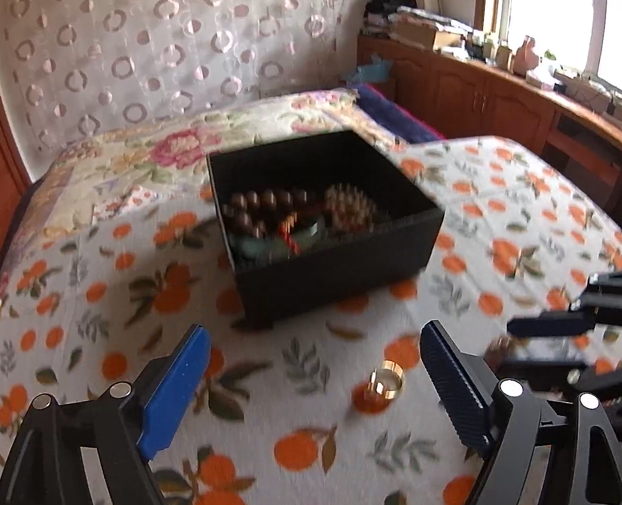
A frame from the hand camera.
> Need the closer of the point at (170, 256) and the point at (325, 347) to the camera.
point at (325, 347)
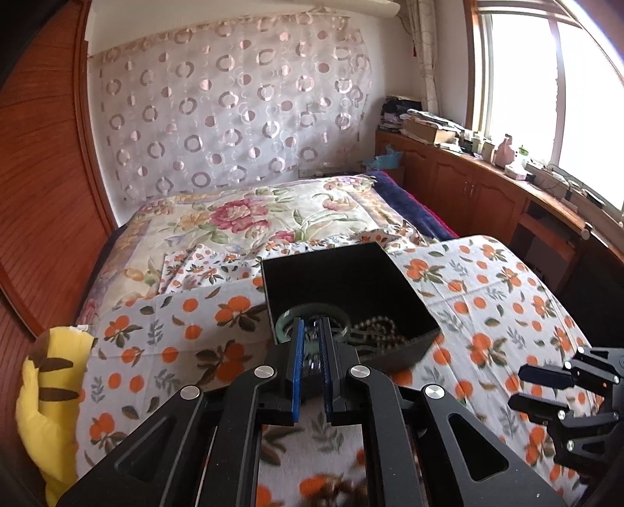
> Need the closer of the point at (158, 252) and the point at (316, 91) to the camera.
point at (158, 252)
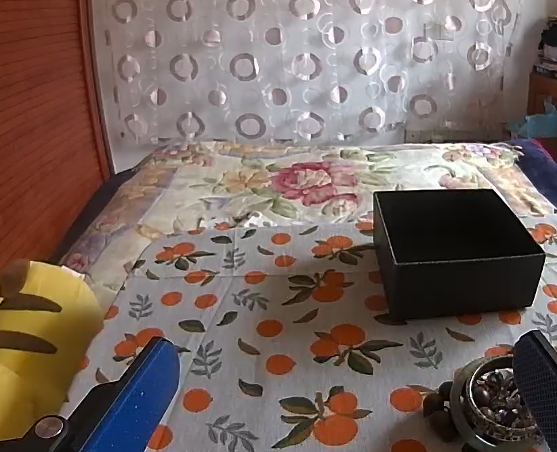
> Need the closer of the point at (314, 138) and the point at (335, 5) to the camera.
point at (335, 5)
